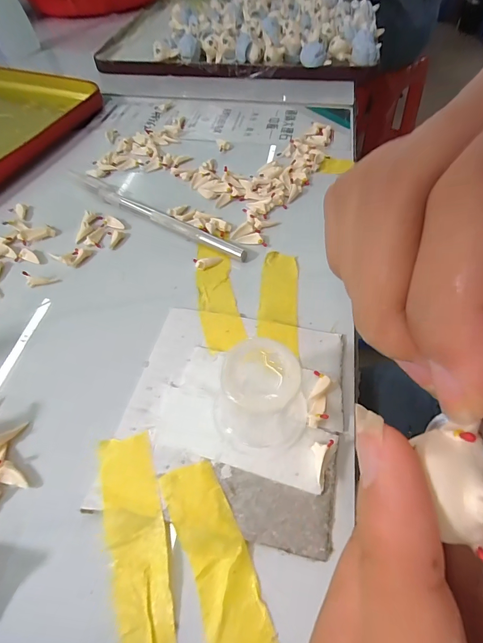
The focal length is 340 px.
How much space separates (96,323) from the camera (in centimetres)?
18.0

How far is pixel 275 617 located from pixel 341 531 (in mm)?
34

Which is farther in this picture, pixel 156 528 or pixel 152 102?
pixel 152 102

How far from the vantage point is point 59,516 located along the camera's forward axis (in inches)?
5.18

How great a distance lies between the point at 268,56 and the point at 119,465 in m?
0.38

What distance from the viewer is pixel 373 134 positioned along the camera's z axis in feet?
4.36

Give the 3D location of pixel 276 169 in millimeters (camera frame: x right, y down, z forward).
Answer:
(26, -112, 244)

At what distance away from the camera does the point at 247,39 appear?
319 millimetres

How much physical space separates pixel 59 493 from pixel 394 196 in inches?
6.04

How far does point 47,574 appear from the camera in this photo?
0.12 metres

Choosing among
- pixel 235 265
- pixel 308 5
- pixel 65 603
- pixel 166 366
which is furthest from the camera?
pixel 308 5

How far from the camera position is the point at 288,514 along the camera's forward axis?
12.4cm

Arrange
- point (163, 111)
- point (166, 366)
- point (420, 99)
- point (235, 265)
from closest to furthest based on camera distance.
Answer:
point (166, 366) → point (235, 265) → point (163, 111) → point (420, 99)

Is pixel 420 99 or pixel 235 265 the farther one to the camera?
pixel 420 99

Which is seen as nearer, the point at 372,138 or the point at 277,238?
the point at 277,238

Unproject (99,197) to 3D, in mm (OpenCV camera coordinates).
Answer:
(-97, -85, 233)

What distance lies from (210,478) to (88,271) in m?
0.14

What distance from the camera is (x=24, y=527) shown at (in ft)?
0.43

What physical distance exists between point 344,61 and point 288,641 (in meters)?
0.43

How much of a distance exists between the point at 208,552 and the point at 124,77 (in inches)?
17.17

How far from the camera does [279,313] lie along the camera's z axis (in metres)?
0.17

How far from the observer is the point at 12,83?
13.29 inches

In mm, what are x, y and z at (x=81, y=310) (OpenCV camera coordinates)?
(-86, -6, 185)
